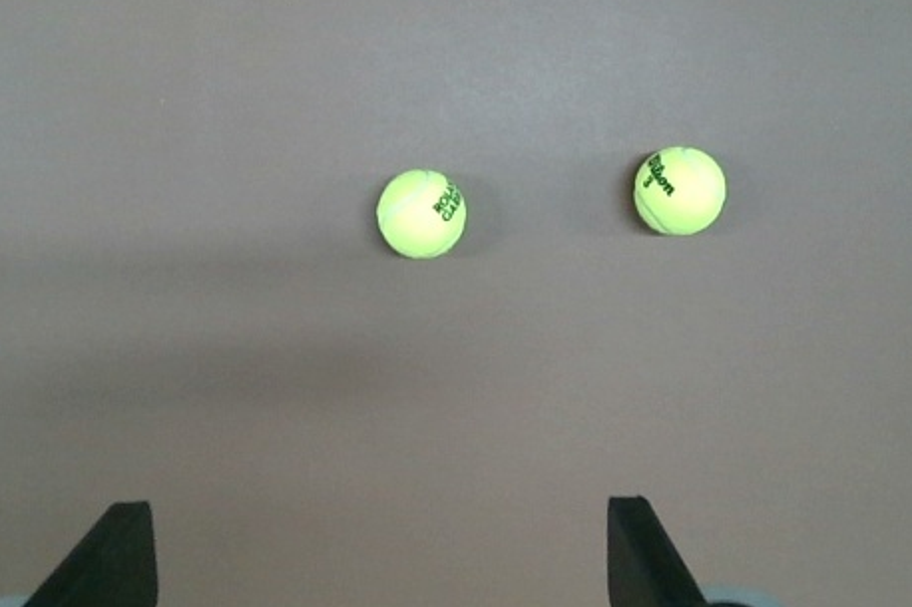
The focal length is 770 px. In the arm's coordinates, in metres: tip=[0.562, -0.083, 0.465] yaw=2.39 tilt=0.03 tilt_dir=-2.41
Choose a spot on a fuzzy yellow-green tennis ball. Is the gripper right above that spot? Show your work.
Fuzzy yellow-green tennis ball: pixel (421, 209)
Going straight down, the gripper lands at: (412, 258)
Error right in the image ≈ 0.008 m
Error up in the image ≈ 0.043 m
Image right, in the arm's axes = (cos(yaw), sin(yaw)) = (cos(2.39), sin(2.39)) = (-0.731, 0.683)
Image up, in the arm's axes = (-sin(yaw), cos(yaw)) = (-0.683, -0.731)
Move = error right × image right + error up × image up = 0.008 × (-0.731, 0.683) + 0.043 × (-0.683, -0.731) = (-0.035, -0.026) m
New position = tip + move = (0.562, -0.083) + (-0.035, -0.026) = (0.527, -0.109) m
Length of the move = √((-0.035)² + (-0.026)²) = 0.044 m
Lined up (within 0.02 m)? 0.044 ≥ 0.02, so no
